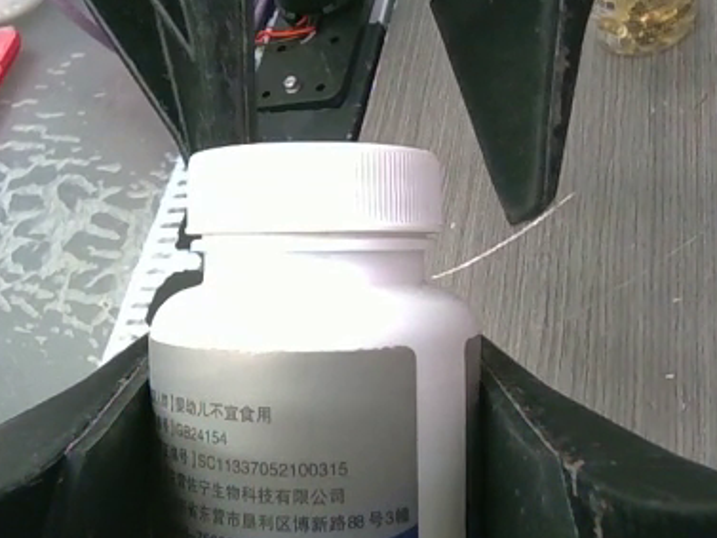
### Determine whether the spot at pixel <413, 329> is positioned farther from the camera than the spot at pixel <698, 92>. True or false?
False.

### farther from camera: the spot at pixel <109, 407> or the spot at pixel <21, 221>?
spot at pixel <21, 221>

### At what distance from the camera does the spot at pixel <175, 457> appear (centimetres)? Digits only.
10

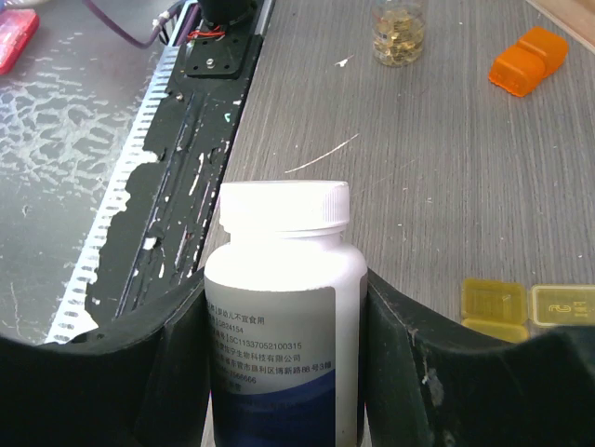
### Determine whether the spot at pixel <529, 83> is positioned farther from the camera than the spot at pixel <261, 116>. True or false?
False.

### farther from camera: the spot at pixel <564, 303> or the spot at pixel <463, 80>?
spot at pixel <463, 80>

### At what distance from the camera does the spot at pixel <208, 366> appear (centimetres)? Digits only.
12

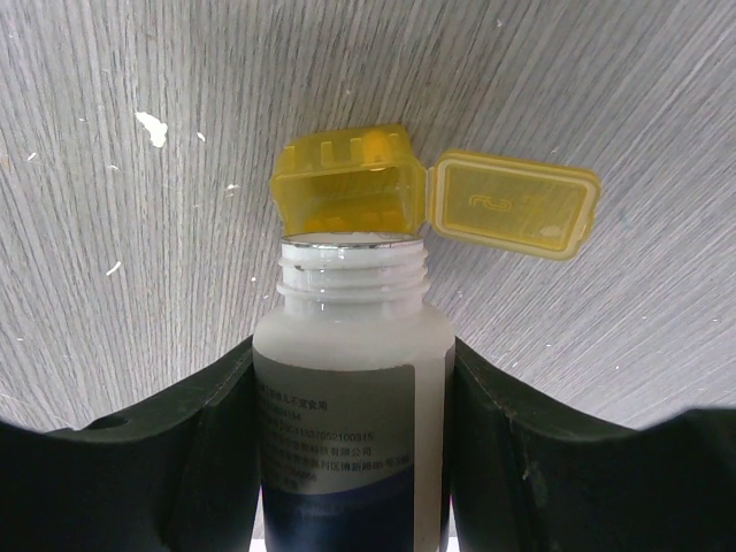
### Determine whether the spot at pixel <263, 121> is positioned farther from the camera than the spot at pixel <711, 267>. True or false?
False.

### farther from camera: the spot at pixel <344, 100> or the spot at pixel <359, 405>?
spot at pixel <344, 100>

### At what distance from the camera does the spot at pixel <247, 76> appear (centimetres)? Digits only.
12

